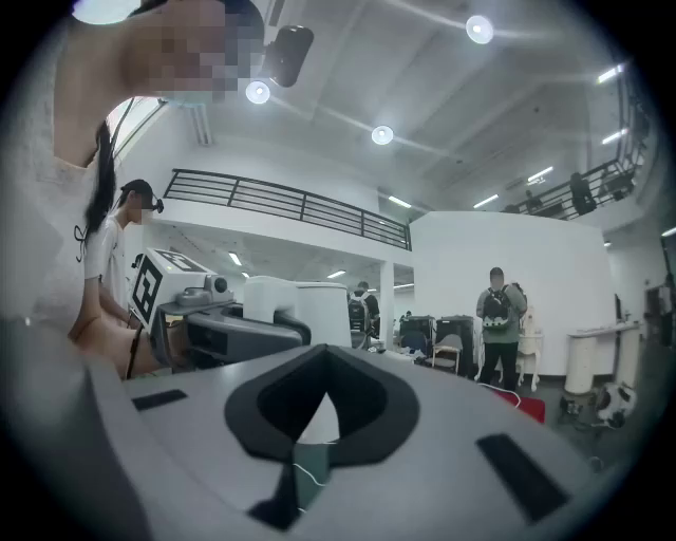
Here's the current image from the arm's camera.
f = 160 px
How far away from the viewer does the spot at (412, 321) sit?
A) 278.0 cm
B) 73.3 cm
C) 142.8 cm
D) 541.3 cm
A) 278.0 cm
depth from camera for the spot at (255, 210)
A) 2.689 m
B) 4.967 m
A) 2.689 m
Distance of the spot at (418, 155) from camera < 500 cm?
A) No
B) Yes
B) Yes
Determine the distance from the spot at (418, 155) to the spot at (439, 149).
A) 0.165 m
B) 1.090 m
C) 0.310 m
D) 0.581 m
D) 0.581 m
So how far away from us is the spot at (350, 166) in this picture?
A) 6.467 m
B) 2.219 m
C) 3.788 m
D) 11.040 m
C) 3.788 m
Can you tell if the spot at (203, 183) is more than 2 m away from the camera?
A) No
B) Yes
B) Yes
